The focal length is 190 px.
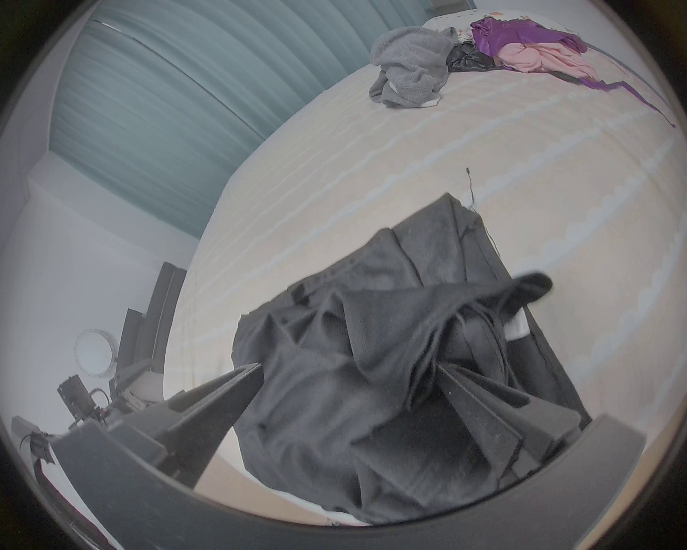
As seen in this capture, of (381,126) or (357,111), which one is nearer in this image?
(381,126)

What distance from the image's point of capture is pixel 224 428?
0.172 ft

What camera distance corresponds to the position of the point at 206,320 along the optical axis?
364 millimetres

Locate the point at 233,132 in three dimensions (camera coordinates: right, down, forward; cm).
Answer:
(-85.9, -111.4, 109.7)

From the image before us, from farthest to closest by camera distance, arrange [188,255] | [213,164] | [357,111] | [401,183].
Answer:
1. [188,255]
2. [213,164]
3. [357,111]
4. [401,183]

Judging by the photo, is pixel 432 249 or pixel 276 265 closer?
pixel 432 249

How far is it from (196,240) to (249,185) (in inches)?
85.22

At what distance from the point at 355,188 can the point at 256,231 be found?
0.773 feet

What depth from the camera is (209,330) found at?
0.336 m

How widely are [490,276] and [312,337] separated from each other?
5.41 inches

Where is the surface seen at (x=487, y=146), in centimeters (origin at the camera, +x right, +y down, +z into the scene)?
(15.1, -13.4, 13.9)

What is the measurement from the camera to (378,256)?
0.491 feet

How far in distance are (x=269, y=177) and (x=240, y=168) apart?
2.871ft

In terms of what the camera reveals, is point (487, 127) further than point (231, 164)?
No

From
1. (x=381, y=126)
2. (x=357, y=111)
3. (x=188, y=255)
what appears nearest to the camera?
(x=381, y=126)

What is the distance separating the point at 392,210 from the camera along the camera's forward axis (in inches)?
7.10

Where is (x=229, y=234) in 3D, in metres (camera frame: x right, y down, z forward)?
(-0.328, -0.118, 0.479)

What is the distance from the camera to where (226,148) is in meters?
1.189

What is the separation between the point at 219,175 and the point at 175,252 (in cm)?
115.0

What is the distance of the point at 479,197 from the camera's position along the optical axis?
132mm

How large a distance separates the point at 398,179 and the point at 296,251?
0.513ft

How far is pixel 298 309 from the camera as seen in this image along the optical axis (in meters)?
0.170

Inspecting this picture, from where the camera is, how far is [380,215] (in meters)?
0.187
